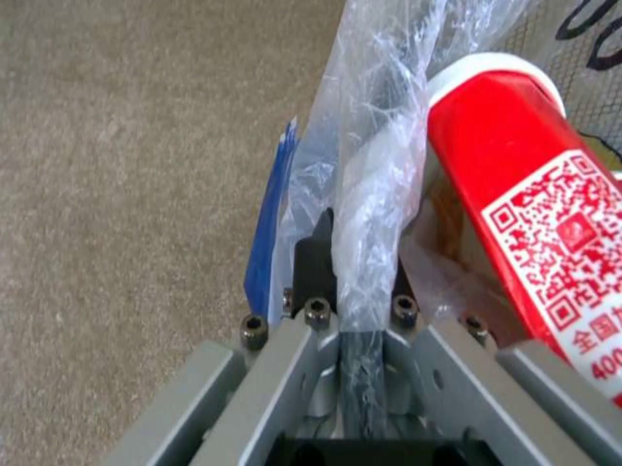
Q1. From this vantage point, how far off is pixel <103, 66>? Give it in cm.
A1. 38.6cm

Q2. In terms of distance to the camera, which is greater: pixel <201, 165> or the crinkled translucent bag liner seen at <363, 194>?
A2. pixel <201, 165>

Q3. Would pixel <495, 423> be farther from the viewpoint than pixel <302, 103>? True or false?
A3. false

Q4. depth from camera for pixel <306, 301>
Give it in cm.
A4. 11.2cm

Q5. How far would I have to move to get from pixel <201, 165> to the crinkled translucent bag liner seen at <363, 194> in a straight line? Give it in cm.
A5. 30.9cm

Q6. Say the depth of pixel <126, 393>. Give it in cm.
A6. 30.3cm

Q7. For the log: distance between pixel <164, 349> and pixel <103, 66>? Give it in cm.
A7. 27.4cm

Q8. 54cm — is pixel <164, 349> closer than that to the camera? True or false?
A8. true

